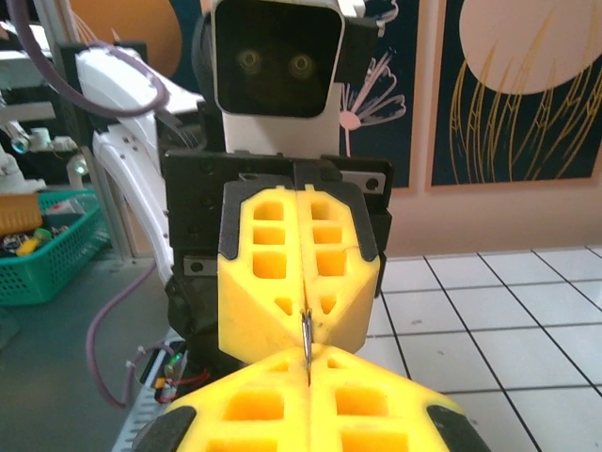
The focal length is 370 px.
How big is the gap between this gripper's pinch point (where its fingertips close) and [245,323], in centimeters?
2.4

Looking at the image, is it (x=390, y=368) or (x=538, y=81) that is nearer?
(x=390, y=368)

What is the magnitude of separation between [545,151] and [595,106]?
105 millimetres

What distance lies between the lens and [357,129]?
673 mm

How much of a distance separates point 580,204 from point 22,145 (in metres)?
1.433

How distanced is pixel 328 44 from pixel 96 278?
71.4 centimetres

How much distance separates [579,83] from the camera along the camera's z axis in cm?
64.1

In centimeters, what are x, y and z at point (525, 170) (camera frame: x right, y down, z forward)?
(43.0, -11.3, 70.5)

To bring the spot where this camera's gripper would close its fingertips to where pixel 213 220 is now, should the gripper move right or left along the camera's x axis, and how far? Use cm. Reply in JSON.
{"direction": "left", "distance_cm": 4.0}

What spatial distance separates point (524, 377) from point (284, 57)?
46.7 centimetres

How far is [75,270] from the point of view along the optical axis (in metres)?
0.708

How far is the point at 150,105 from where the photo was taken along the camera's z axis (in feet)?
1.032

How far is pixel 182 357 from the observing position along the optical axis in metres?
0.493

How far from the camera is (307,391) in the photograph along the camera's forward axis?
2.71 inches

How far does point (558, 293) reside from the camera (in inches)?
22.44

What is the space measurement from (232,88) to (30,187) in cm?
135.8

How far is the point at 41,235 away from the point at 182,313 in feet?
1.276

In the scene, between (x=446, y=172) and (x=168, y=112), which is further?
(x=446, y=172)

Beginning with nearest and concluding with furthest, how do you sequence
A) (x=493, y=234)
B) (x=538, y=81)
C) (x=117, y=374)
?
(x=117, y=374), (x=538, y=81), (x=493, y=234)

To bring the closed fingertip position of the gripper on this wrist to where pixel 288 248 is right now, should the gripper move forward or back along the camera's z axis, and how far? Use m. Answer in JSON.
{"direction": "forward", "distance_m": 0.022}

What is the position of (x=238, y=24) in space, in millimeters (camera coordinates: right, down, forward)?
(-20, -66, 120)

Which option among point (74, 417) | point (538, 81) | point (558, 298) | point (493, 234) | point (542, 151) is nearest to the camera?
point (74, 417)

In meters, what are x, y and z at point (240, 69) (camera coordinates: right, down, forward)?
(-0.021, -0.057, 0.131)

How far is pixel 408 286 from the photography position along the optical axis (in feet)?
2.009

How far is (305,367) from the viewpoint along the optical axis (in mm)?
78

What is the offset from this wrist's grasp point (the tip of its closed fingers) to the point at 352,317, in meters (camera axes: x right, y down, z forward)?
(0.013, -0.009, 0.013)

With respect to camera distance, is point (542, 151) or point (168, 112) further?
point (542, 151)
